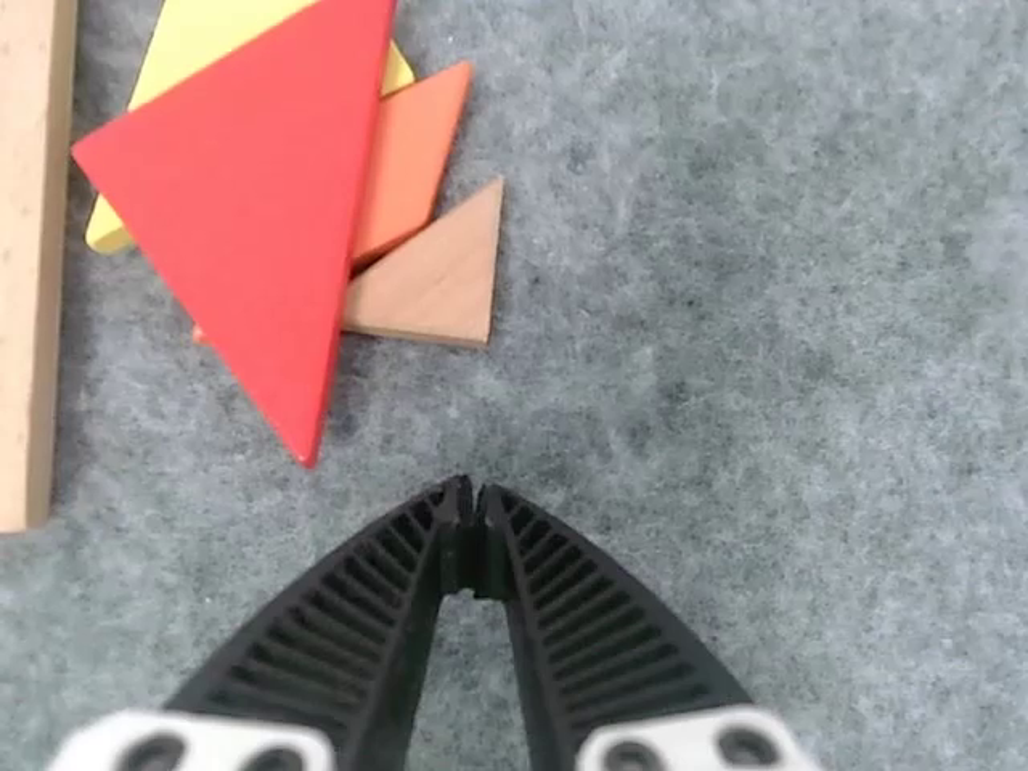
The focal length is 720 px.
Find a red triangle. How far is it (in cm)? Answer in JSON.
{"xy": [244, 153], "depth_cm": 12.5}
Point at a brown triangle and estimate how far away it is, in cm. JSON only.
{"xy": [426, 289], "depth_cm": 13.2}
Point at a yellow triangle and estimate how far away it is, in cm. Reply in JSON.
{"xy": [198, 31], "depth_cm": 13.4}
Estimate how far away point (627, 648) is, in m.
0.092
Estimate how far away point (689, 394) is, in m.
0.147
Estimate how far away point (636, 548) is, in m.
0.141
